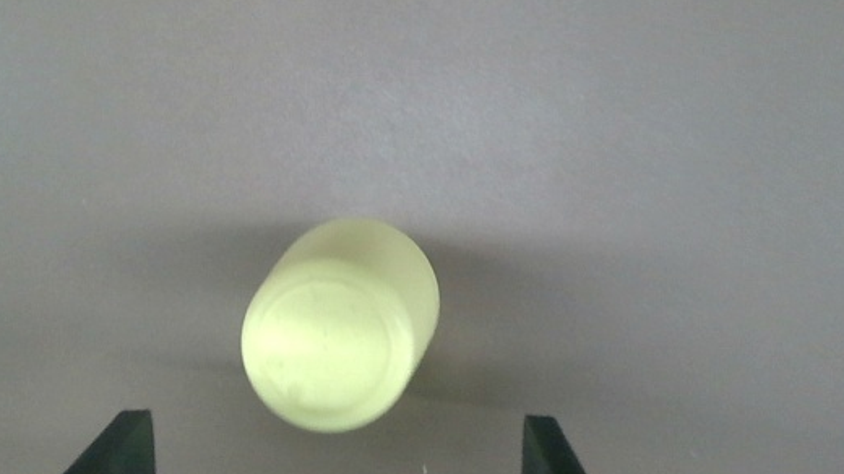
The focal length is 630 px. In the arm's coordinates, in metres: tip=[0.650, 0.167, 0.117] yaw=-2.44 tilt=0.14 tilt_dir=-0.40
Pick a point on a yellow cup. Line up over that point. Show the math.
Yellow cup: pixel (343, 314)
Spot straight below the gripper: (357, 391)
Gap right in the picture ~ -0.004 m
Gap up in the picture ~ 0.024 m
Picture right, in the arm's axes = (cos(yaw), sin(yaw)) = (cos(-2.44), sin(-2.44)) = (-0.764, -0.645)
Picture up, in the arm's axes = (-sin(yaw), cos(yaw)) = (0.645, -0.764)
Move = gap right * picture right + gap up * picture up = -0.004 * (-0.764, -0.645) + 0.024 * (0.645, -0.764) = (0.019, -0.016) m
Goal = tip + move = (0.650, 0.167) + (0.019, -0.016) = (0.669, 0.151) m
Distance to move = sqrt(0.019**2 + (-0.016)**2) = 0.025 m
Lined up already (within 0.02 m)? 0.025 >= 0.02, so no
